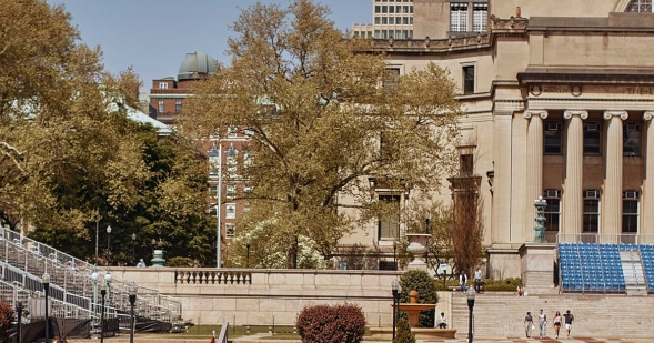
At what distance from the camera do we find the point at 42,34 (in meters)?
68.1

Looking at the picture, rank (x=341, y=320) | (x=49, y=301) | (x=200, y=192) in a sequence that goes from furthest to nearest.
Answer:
(x=200, y=192) → (x=49, y=301) → (x=341, y=320)

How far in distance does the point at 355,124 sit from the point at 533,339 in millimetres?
13875

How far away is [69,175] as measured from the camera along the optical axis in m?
69.9

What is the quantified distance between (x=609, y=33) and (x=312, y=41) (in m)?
16.6

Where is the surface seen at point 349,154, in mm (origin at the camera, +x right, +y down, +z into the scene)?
(987, -740, 68467)

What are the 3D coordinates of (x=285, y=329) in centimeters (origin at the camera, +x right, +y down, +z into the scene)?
(-166, 637, 6207)

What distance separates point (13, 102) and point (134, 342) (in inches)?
877

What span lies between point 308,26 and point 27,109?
590 inches

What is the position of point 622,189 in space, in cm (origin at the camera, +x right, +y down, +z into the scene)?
(1477, 89, 7711)

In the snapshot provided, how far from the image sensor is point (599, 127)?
79641mm

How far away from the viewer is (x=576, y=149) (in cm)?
7554

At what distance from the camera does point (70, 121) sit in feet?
224

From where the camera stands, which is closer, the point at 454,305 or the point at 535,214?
the point at 454,305

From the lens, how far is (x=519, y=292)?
211ft

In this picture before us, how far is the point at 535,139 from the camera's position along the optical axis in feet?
250

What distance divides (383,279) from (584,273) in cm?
911

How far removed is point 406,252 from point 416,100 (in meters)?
8.16

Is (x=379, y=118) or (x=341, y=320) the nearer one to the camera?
(x=341, y=320)

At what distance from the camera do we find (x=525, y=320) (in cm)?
6107

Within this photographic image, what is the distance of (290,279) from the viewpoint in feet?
212

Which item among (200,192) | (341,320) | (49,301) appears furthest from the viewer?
(200,192)

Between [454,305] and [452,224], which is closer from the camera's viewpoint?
[454,305]
